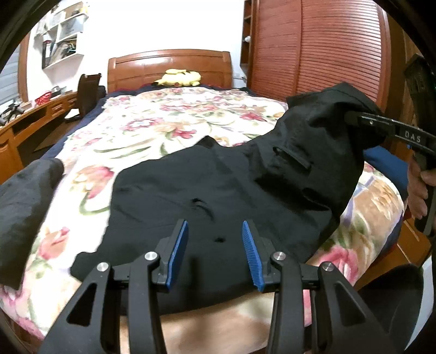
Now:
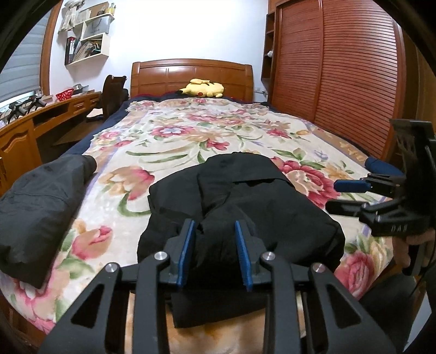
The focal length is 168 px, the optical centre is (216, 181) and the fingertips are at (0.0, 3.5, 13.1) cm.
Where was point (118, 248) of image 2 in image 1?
[74, 247]
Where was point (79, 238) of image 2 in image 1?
[45, 240]
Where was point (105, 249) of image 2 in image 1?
[62, 249]
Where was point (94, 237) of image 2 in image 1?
[56, 238]
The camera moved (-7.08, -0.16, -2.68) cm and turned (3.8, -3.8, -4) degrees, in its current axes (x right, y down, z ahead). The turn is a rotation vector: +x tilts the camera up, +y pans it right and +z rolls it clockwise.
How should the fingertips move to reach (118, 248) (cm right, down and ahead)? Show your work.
Same point in image 1: (74, 247)
Lens distortion: too large to triangulate
Depth: about 20.8 cm
Right of the camera: about -14.9 cm
Down from the camera: about 10.3 cm
Offset = (right, down, depth) - fingertips = (-14.9, 10.3, 20.8) - (0.0, 3.5, 13.1) = (-14.9, 6.8, 7.7) cm
Between the fingers? no
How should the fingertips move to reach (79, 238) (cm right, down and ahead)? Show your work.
Same point in image 1: (45, 240)
Lens distortion: too large to triangulate
Depth: about 20.4 cm
Right of the camera: about -23.7 cm
Down from the camera: about 10.0 cm
Offset = (right, down, depth) - fingertips = (-23.7, 10.0, 20.4) - (0.0, 3.5, 13.1) = (-23.7, 6.5, 7.3) cm
Between the fingers? no
